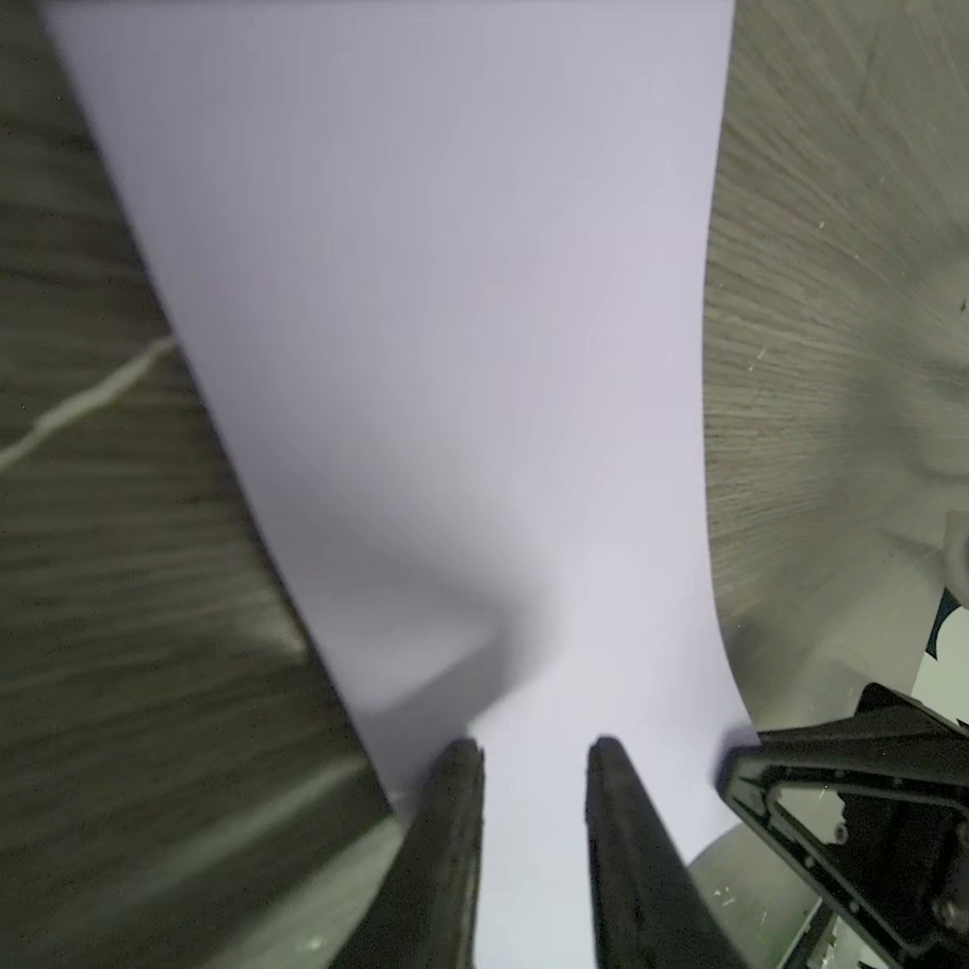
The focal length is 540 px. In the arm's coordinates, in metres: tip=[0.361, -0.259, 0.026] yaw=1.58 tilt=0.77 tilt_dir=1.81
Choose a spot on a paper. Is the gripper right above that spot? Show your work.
Paper: at (412, 186)
Going straight down, the gripper lands at: (475, 733)
Gap right in the picture ≈ -0.013 m
Gap up in the picture ≈ 0.086 m
Picture right, in the arm's axes = (cos(yaw), sin(yaw)) = (cos(1.58), sin(1.58)) = (-0.009, 1.000)
Picture up, in the arm's axes = (-sin(yaw), cos(yaw)) = (-1.000, -0.009)
Move = gap right × picture right + gap up × picture up = -0.013 × (-0.009, 1.000) + 0.086 × (-1.000, -0.009) = (-0.086, -0.014) m
New position = tip + move = (0.361, -0.259) + (-0.086, -0.014) = (0.275, -0.273) m
Length of the move = √((-0.086)² + (-0.014)²) = 0.087 m
Lined up (within 0.02 m)? 0.087 ≥ 0.02, so no
